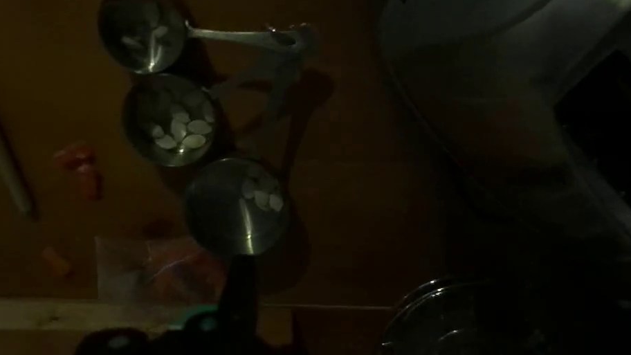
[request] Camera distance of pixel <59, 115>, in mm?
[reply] 408 mm.
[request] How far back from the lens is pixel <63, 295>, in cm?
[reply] 47.4 cm.
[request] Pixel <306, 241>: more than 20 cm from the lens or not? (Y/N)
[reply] Y.
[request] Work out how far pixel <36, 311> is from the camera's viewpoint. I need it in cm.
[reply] 45.7 cm.
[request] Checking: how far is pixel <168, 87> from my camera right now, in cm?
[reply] 39.4 cm.
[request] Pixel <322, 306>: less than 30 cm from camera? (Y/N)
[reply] N.
